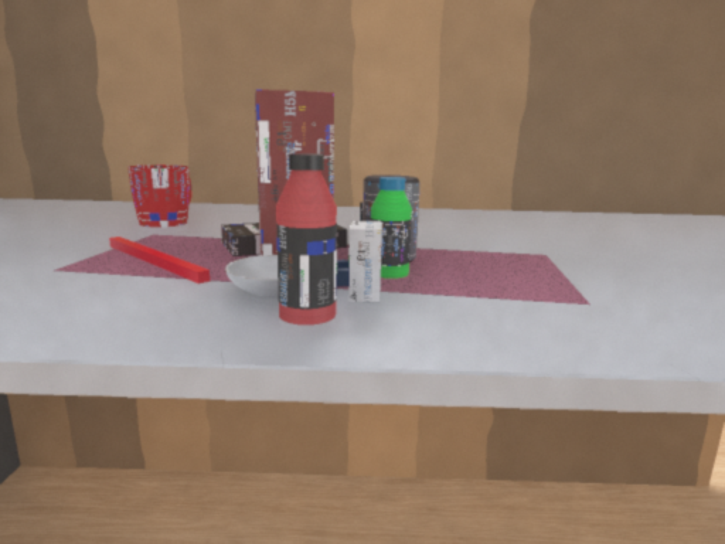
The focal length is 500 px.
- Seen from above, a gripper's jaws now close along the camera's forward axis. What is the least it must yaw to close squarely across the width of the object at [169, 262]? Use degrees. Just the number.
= 43
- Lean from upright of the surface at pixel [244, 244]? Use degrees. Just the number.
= 0
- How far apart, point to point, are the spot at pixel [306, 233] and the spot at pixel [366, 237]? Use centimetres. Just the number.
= 8.3
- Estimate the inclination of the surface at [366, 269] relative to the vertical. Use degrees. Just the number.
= 0
